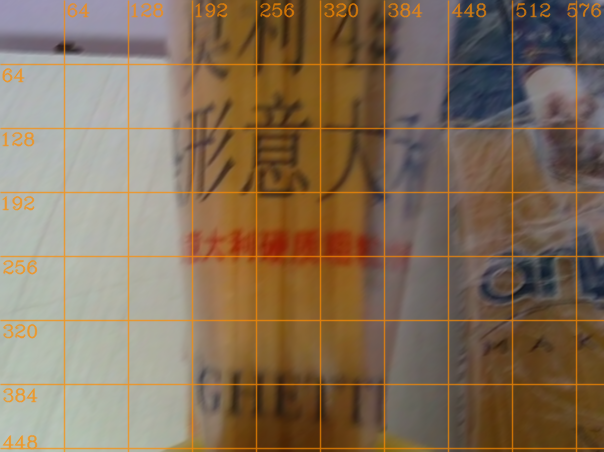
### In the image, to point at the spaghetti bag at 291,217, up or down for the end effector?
Up.

